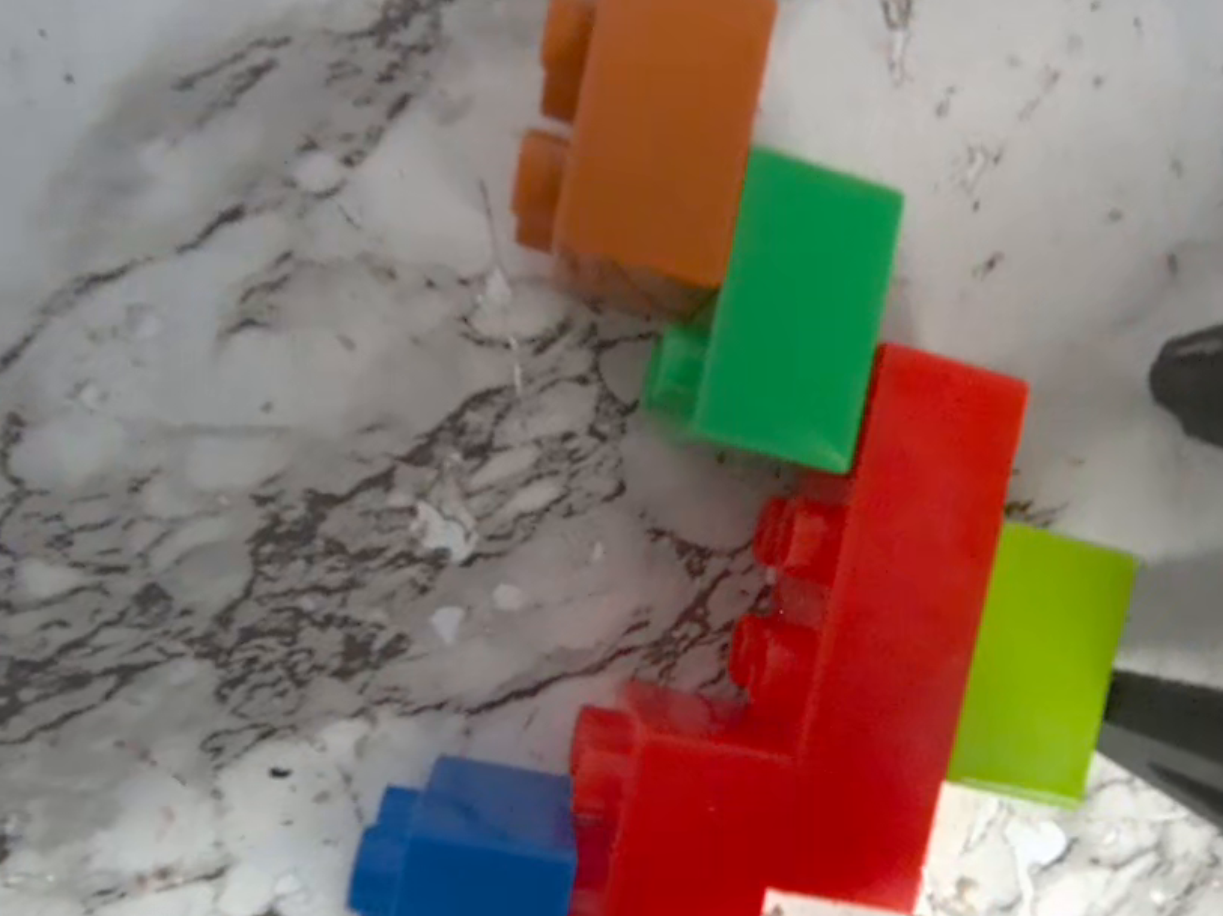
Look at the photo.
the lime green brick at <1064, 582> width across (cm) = 1.8
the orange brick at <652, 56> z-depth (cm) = 10.9
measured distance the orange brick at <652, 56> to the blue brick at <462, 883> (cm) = 8.7
